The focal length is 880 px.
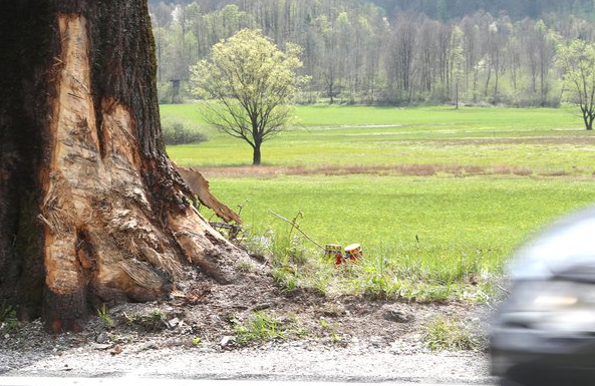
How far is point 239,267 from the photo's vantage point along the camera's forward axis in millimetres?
6777

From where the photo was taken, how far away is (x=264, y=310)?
619cm

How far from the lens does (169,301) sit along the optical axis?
6.18 m

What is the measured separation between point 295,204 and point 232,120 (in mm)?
31537

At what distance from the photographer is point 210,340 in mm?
5718

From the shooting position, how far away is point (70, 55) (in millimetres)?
6160

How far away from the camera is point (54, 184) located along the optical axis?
20.0 feet

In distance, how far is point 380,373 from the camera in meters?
5.02

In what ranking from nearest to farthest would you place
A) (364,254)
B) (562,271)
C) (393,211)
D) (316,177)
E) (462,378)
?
1. (562,271)
2. (462,378)
3. (364,254)
4. (393,211)
5. (316,177)

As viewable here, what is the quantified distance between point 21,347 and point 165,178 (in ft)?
5.87

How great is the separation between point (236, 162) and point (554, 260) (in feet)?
180

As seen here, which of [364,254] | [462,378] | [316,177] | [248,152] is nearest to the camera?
[462,378]

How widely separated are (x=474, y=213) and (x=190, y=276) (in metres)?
21.3

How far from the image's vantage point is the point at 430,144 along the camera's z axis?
70.3 metres

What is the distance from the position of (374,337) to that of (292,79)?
54725 mm

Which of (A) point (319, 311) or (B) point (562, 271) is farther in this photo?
(A) point (319, 311)

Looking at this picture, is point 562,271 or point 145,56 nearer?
point 562,271

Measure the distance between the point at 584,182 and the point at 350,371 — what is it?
35060 millimetres

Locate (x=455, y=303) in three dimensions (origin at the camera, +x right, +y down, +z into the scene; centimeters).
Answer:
(121, 85, 675)

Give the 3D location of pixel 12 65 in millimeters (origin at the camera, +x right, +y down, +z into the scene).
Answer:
(-1981, -885, 6145)

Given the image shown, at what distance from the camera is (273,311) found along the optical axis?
620cm

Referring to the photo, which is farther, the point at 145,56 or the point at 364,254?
the point at 364,254

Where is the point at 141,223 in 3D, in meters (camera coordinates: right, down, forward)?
(-1.12, 0.22, 6.36)
